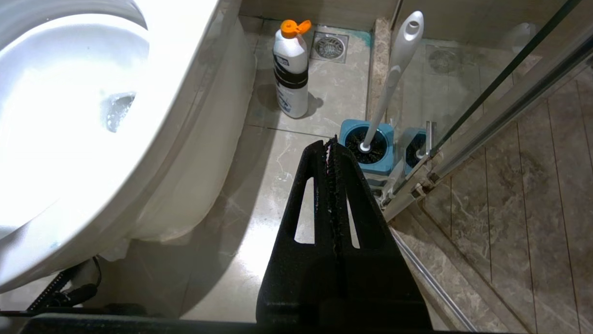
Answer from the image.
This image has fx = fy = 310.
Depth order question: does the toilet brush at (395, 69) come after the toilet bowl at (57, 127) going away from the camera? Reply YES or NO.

NO

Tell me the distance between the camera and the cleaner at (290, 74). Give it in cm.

roughly 62.0 centimeters

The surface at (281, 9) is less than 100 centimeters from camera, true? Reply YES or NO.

YES

